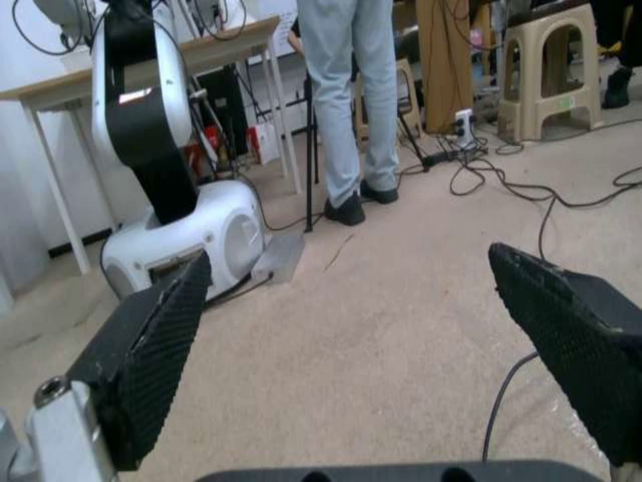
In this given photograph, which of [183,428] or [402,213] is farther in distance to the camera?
[402,213]

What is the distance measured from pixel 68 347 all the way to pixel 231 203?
670 mm

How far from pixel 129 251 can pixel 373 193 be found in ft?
3.349

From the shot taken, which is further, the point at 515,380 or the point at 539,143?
the point at 539,143

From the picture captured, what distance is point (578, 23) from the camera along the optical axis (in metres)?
1.473

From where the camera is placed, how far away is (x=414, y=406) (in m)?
0.604

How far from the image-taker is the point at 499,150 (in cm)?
166.2

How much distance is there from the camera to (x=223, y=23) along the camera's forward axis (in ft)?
5.268

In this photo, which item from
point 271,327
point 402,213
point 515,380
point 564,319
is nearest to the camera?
point 564,319

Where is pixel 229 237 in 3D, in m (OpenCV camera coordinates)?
(-0.288, -0.015, 1.034)

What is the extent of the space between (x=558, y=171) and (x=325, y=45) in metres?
0.999

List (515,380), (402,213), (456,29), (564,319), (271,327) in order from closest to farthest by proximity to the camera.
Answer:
1. (564,319)
2. (515,380)
3. (271,327)
4. (402,213)
5. (456,29)

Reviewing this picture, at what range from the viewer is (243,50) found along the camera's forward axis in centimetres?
168.9

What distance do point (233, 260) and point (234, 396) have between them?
1.340 feet

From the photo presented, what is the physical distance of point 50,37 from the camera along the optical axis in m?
1.901

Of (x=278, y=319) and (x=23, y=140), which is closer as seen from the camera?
(x=278, y=319)

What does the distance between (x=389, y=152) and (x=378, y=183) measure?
115 millimetres

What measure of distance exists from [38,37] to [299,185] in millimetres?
1654

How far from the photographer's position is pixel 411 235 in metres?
1.168

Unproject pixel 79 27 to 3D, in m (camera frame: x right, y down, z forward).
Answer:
(-0.824, -0.554, 1.103)

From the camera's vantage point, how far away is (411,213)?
52.00 inches

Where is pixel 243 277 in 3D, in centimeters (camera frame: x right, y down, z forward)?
(-26.3, 8.7, 111.9)

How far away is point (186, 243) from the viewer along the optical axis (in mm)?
959
